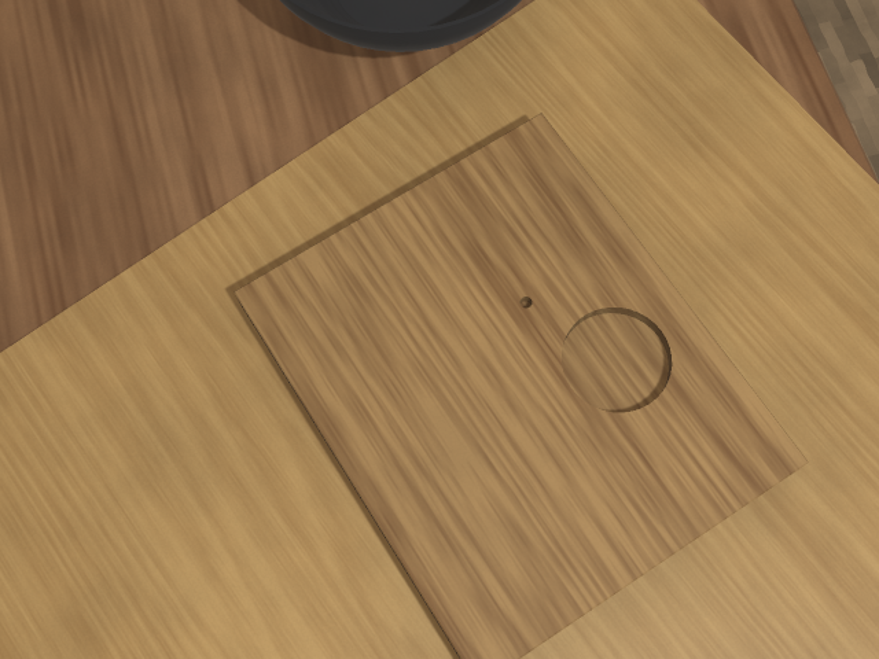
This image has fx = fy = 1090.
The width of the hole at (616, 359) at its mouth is 4.0 centimetres.
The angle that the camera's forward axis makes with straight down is 19 deg.
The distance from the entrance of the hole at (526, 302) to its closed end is 0.5 centimetres.
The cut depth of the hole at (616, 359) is 0.6 centimetres.
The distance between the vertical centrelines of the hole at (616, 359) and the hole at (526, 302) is 3.9 centimetres.
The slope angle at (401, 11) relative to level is 0 deg.
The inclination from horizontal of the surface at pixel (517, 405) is 0 deg.
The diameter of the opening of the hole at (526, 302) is 0.5 centimetres.
